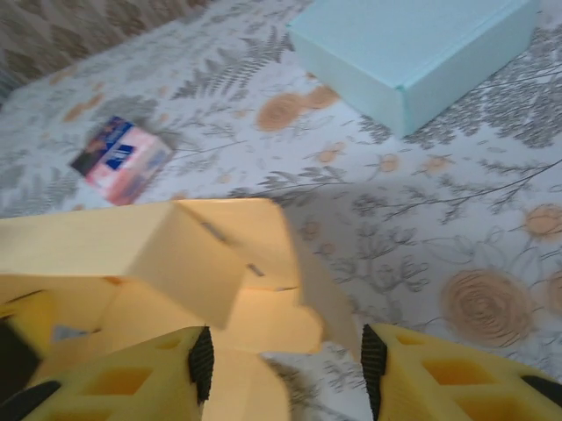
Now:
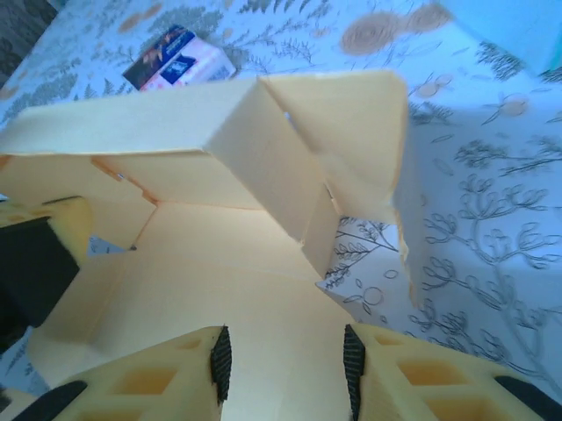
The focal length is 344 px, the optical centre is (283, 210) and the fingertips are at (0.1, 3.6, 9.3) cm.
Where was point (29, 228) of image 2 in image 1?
out of view
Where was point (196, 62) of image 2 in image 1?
[135, 149]
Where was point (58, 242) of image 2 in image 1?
[17, 339]
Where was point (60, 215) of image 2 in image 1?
[21, 312]
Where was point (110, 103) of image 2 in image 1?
[54, 221]
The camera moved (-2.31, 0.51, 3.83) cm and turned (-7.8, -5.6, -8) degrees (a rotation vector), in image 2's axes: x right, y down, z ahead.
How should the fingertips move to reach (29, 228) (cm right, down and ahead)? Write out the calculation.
Match in image 1: out of view, so can't triangulate
Estimated depth ≈ 16.2 cm
Right of the camera = (x - centre x) · depth / focal length = (29 - 283) · 16.2 / 344 = -12.0 cm
Down from the camera = (y - centre y) · depth / focal length = (228 - 210) · 16.2 / 344 = 0.8 cm
From the fingertips = (right, down, depth) - fingertips = (-12.0, 0.8, 16.2) - (0.1, 3.6, 9.3) = (-12.1, -2.8, 6.9) cm
Would closing now pinch that exact spot? no
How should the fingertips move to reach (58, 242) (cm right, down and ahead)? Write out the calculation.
Match in image 1: (17, 339)
Lens distortion: small
With the camera's turn undone = (17, 339) rotated by (7.8, 5.6, 8) degrees = (64, 250)
Shift in y = 250 - 242 = 8 px, too small to triangulate
Estimated depth ≈ 17.6 cm
Right of the camera ≈ -11.7 cm
Down from the camera ≈ 1.7 cm
From the fingertips = (right, down, depth) - fingertips = (-11.7, 1.7, 17.6) - (0.1, 3.6, 9.3) = (-11.8, -1.9, 8.3) cm
Would closing now pinch that exact spot? no
